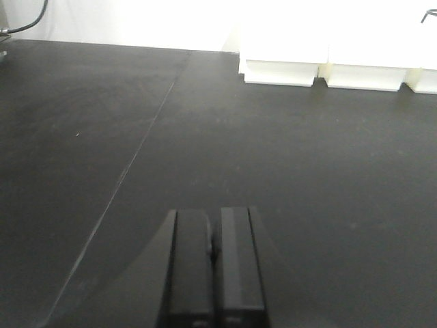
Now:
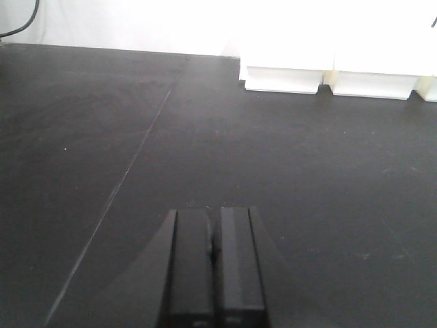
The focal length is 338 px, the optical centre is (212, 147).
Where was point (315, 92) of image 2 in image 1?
[310, 85]
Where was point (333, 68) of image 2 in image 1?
[327, 61]
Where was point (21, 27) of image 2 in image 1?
[30, 24]
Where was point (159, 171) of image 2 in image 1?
[164, 154]
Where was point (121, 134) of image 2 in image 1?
[128, 122]
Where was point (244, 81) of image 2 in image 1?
[243, 75]
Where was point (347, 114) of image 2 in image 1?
[340, 104]
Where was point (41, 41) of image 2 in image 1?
[50, 37]
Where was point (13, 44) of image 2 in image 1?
[23, 40]
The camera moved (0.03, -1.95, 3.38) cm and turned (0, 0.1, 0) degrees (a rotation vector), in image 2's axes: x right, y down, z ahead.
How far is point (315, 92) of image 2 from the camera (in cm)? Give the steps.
In image 1: (310, 85)
Lens distortion: small
Corrected for the turn = (310, 85) rotated by (0, -0.1, 0) degrees = (309, 85)
Shift in y = 85 - 92 = -7 px, too small to triangulate
Depth ≈ 60.3 cm
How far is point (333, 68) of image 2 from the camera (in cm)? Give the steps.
In image 1: (327, 61)
Lens distortion: small
Corrected for the turn = (327, 61) rotated by (0, -0.1, 0) degrees = (326, 61)
Shift in x = 326 - 333 = -7 px, too small to triangulate
Depth ≈ 56.9 cm
